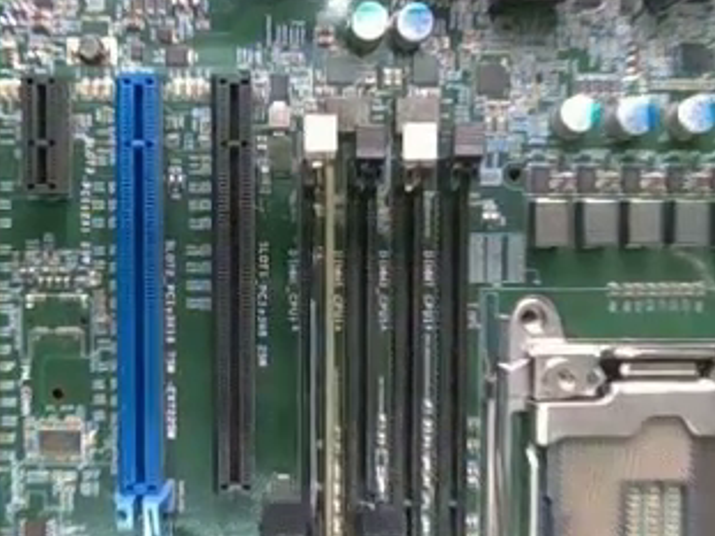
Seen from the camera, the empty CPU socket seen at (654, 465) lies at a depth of 21 centimeters.
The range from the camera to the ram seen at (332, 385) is 20 centimeters.
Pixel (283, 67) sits 20 centimeters from the camera.
